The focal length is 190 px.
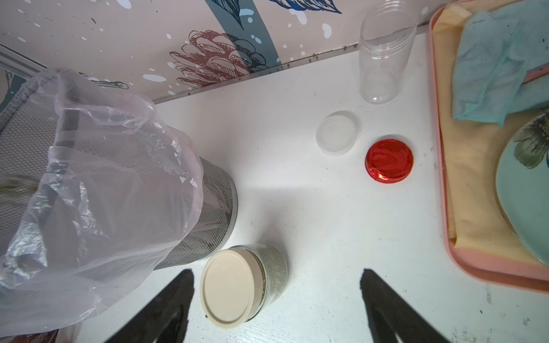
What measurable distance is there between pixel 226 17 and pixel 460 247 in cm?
50.9

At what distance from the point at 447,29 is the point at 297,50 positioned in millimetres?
260

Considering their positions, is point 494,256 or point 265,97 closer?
point 494,256

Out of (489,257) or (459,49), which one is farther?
(459,49)

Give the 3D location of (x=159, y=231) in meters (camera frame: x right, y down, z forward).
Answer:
(-0.118, 0.059, 0.197)

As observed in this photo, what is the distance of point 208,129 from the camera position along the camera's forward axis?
47.7 cm

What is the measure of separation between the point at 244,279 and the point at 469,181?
0.301 meters

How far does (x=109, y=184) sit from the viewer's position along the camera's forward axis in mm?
163

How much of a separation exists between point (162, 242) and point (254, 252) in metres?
0.110

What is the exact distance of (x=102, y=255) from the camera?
0.158m

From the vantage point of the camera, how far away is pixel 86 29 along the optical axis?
0.425m

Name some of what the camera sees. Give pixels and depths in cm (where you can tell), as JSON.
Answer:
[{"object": "clear lid", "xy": [336, 132]}, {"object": "beige lid", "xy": [237, 288], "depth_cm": 22.5}, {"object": "pink tray", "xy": [436, 89], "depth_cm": 29.1}, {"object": "red lid", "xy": [389, 160], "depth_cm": 29.0}]

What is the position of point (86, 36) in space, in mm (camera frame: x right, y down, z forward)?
(-437, -286, 443)

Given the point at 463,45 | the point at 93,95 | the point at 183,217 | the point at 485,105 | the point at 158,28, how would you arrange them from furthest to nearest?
the point at 158,28, the point at 463,45, the point at 485,105, the point at 183,217, the point at 93,95

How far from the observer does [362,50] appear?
252 millimetres

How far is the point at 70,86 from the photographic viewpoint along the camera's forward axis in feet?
0.552

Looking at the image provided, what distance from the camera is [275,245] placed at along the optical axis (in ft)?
1.110

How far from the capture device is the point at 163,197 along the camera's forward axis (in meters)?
0.207
